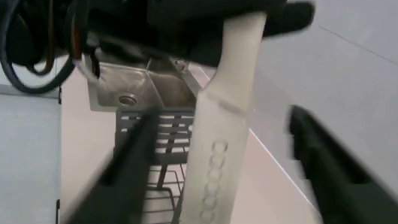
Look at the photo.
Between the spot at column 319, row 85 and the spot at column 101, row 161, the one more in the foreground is the spot at column 101, row 161.
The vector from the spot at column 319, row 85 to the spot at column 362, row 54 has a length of 12.9cm.
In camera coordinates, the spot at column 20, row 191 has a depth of 112.8cm.
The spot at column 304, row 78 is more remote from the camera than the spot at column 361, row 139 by 14.8cm.
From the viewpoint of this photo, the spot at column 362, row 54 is 55.3cm away.
